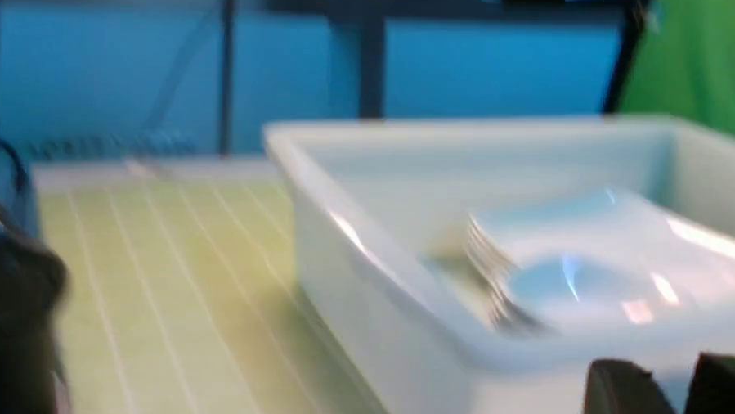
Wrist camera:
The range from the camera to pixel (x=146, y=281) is 64.1 cm.
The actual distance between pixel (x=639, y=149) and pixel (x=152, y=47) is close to 57.5 cm.
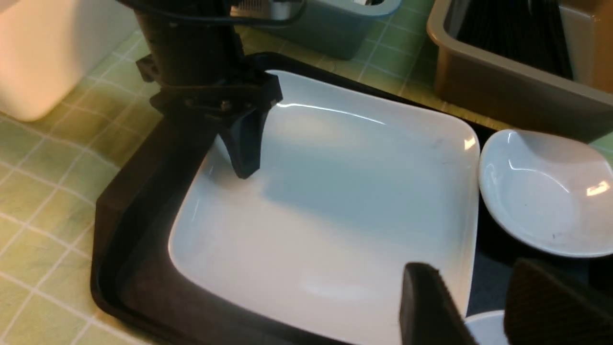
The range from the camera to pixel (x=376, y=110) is 45.2 cm.
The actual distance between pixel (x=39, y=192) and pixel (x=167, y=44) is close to 19.9 cm.
